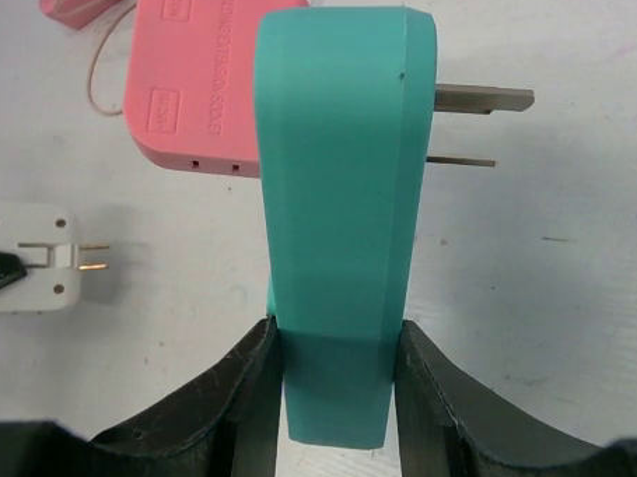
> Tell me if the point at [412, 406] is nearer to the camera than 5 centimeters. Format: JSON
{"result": false}
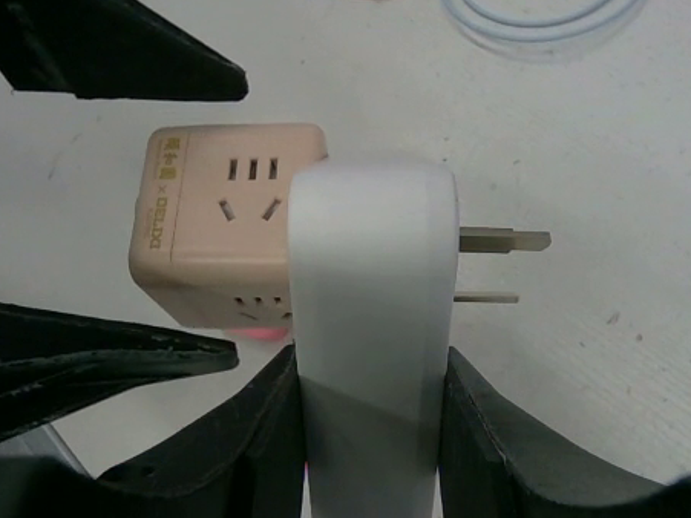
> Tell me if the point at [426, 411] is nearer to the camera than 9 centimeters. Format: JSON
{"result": false}
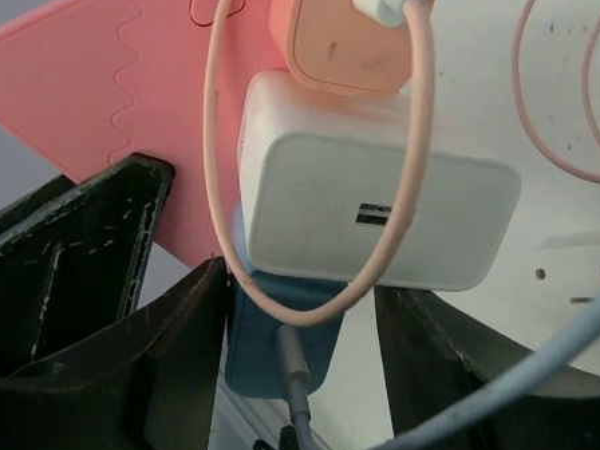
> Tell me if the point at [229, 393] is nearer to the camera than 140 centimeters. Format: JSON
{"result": true}
